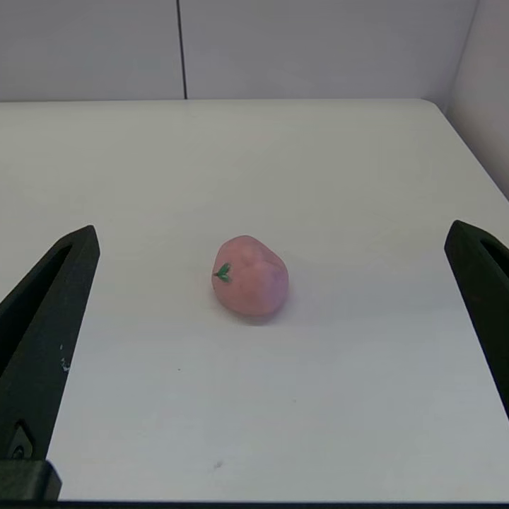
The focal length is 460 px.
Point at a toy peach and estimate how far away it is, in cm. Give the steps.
Pixel: (248, 278)
Endpoints: (215, 260), (286, 296)
Apparent size = sqrt((286 - 215)^2 + (296 - 260)^2) = 80 px
Actual size: about 5.7 cm
Distance = focal length * actual size / apparent size = 460 * 5.7 / 80 = 32.8 cm
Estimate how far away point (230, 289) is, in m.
0.318
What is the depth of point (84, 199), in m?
0.470
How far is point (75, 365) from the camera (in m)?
0.308
